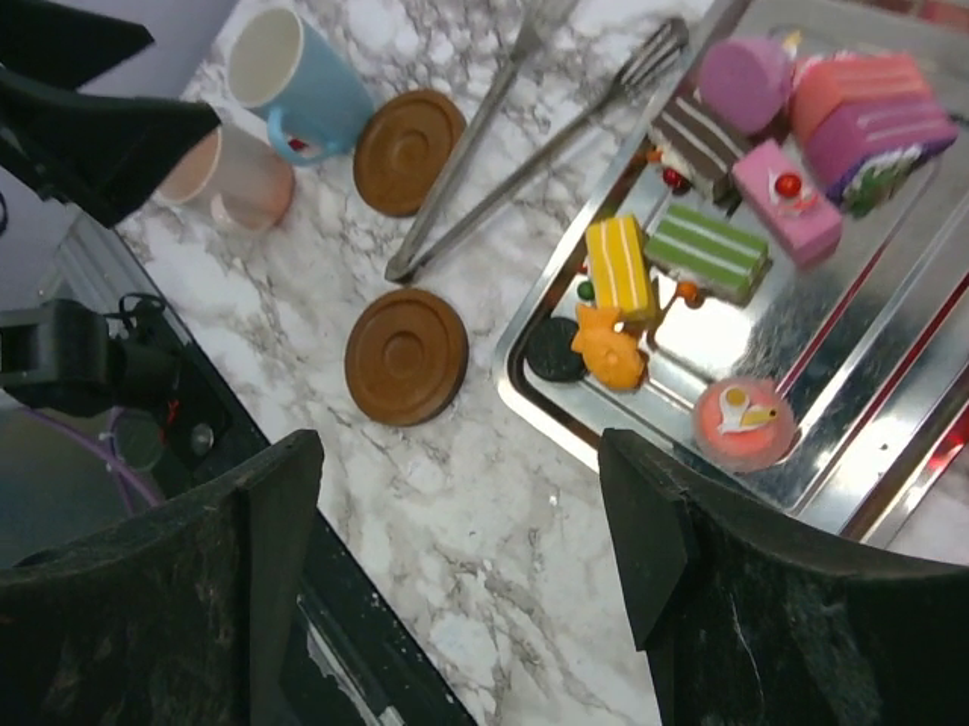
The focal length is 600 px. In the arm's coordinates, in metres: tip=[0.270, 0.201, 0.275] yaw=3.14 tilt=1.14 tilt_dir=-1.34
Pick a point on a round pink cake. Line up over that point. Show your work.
Round pink cake: at (751, 449)
Where the gripper would land: (654, 466)
Gap right in the image ≈ 0.058 m
Gap up in the image ≈ 0.006 m
Image right, in the arm's axes = (cos(yaw), sin(yaw)) = (cos(3.14), sin(3.14)) = (-1.000, 0.002)
Image up, in the arm's axes = (-sin(yaw), cos(yaw)) = (-0.002, -1.000)
Move = gap right × image right + gap up × image up = 0.058 × (-1.000, 0.002) + 0.006 × (-0.002, -1.000) = (-0.058, -0.006) m
Target = tip + move = (0.270, 0.201) + (-0.058, -0.006) = (0.212, 0.195) m
Length of the move = √((-0.058)² + (-0.006)²) = 0.058 m
Lined up before moving (within 0.02 m)? 0.058 ≥ 0.02, so no
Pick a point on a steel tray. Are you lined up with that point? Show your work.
Steel tray: at (859, 336)
Where the gripper would land: (654, 466)
Gap right in the image ≈ 0.120 m
Gap up in the image ≈ 0.069 m
Image right, in the arm's axes = (cos(yaw), sin(yaw)) = (cos(3.14), sin(3.14)) = (-1.000, 0.002)
Image up, in the arm's axes = (-sin(yaw), cos(yaw)) = (-0.002, -1.000)
Move = gap right × image right + gap up × image up = 0.120 × (-1.000, 0.002) + 0.069 × (-0.002, -1.000) = (-0.120, -0.069) m
Target = tip + move = (0.270, 0.201) + (-0.120, -0.069) = (0.150, 0.132) m
Length of the move = √((-0.120)² + (-0.069)²) = 0.138 m
Lined up (within 0.02 m)? 0.138 ≥ 0.02, so no
